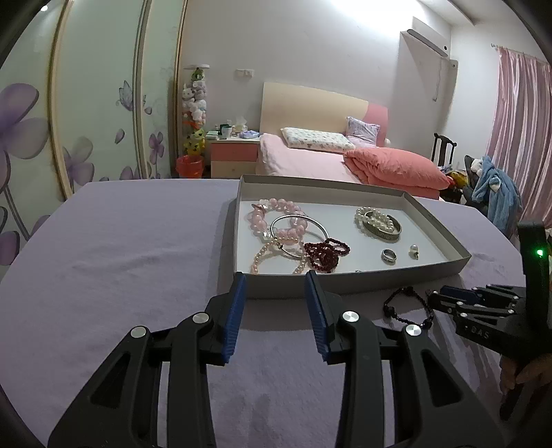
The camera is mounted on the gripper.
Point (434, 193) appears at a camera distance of 1231 mm.
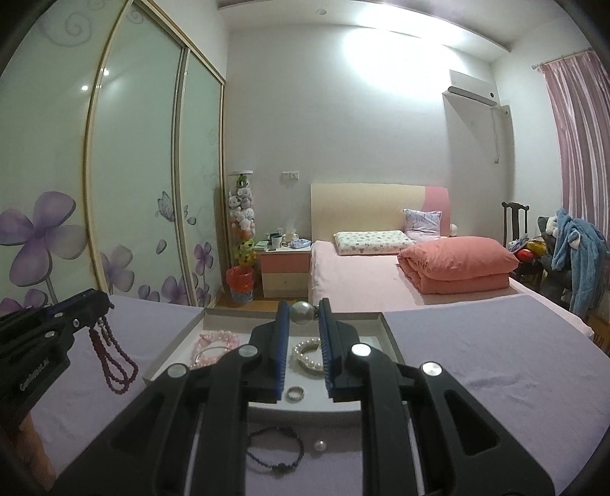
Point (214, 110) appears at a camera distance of 1878 mm.
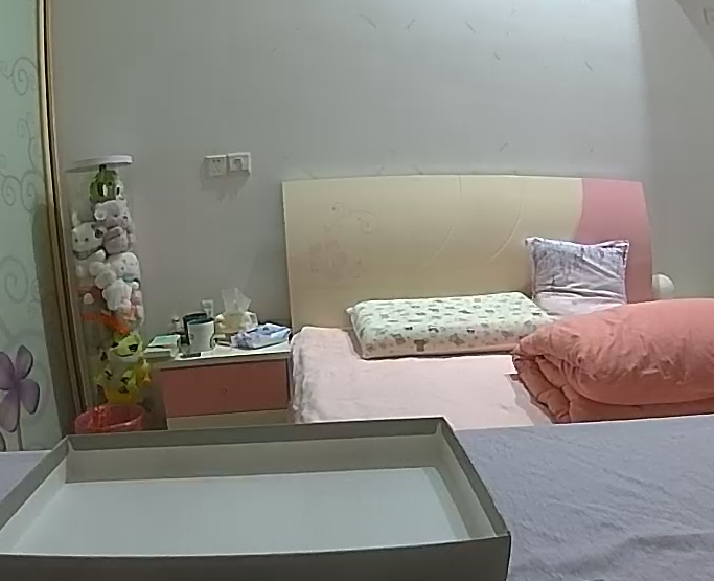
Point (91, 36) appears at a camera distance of 2282 mm.
